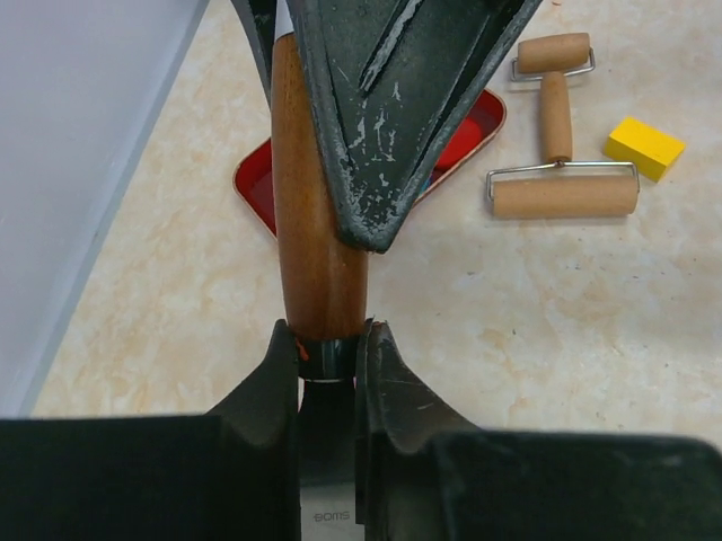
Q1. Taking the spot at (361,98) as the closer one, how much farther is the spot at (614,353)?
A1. 25.5 cm

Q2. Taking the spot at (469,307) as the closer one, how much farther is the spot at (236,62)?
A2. 18.2 cm

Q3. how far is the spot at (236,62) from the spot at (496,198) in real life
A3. 37.4 cm

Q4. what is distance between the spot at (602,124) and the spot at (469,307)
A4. 20.3 cm

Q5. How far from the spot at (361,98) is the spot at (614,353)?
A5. 33.2 cm

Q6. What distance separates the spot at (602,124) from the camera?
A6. 43.5 cm

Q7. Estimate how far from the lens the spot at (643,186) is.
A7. 40.7 cm

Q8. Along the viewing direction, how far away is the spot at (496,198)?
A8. 40.7 cm

